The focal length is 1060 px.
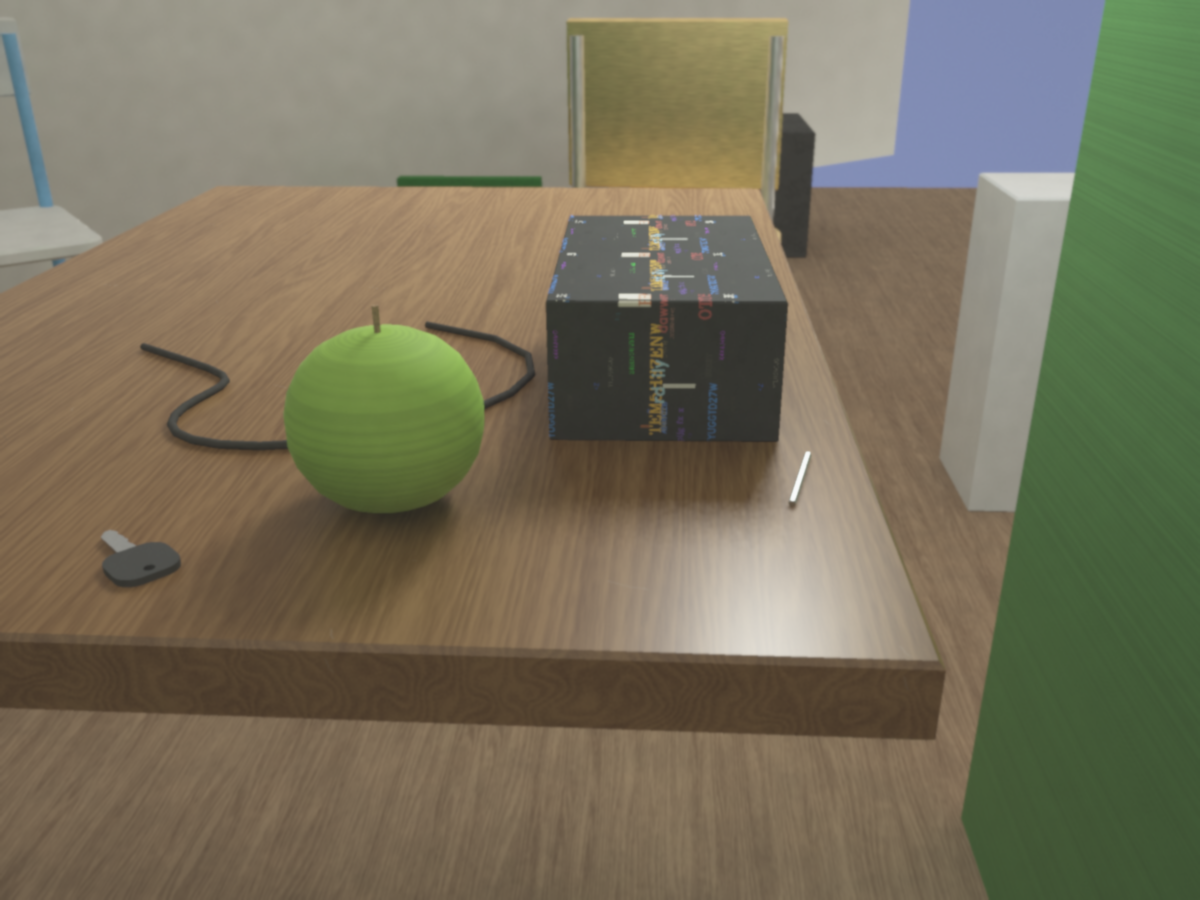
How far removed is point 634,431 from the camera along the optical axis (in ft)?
1.52

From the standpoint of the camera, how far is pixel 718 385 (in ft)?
1.49

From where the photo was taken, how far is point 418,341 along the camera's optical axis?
387 millimetres

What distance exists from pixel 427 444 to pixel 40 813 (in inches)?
47.71

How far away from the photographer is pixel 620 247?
52.3 cm

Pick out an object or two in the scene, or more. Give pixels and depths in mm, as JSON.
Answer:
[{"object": "box", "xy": [664, 331], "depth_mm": 445}]

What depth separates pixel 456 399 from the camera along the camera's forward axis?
382 millimetres

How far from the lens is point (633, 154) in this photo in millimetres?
2122

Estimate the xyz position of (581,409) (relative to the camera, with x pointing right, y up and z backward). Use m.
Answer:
(-0.008, 0.018, -0.461)

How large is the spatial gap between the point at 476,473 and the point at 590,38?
5.886 feet

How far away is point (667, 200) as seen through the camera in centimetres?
93.8

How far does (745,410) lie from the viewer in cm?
45.9

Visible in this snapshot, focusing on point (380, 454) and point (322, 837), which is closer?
point (380, 454)

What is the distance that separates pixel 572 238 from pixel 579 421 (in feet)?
0.40

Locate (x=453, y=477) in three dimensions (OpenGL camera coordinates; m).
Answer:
(-0.054, -0.010, -0.391)

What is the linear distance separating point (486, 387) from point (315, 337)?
0.13m

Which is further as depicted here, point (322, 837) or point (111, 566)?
point (322, 837)
